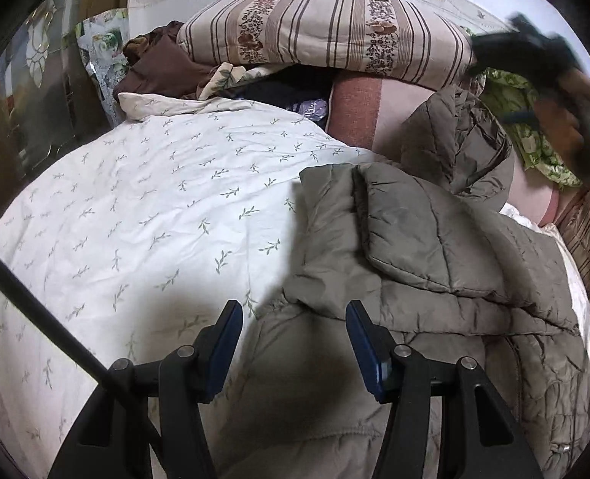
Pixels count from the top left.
Depth of the point at (377, 330) from the viewer in centimeters? Return JSON. Answer: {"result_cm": 8.4}
Do you see a white leaf-print bedsheet anywhere? Return JSON. Answer: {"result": true}
i need the depth for the point at (396, 200)
Give it in centimeters. Return JSON. Answer: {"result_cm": 17.5}
Can you see the grey-brown quilted hooded jacket? Return JSON. Answer: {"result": true}
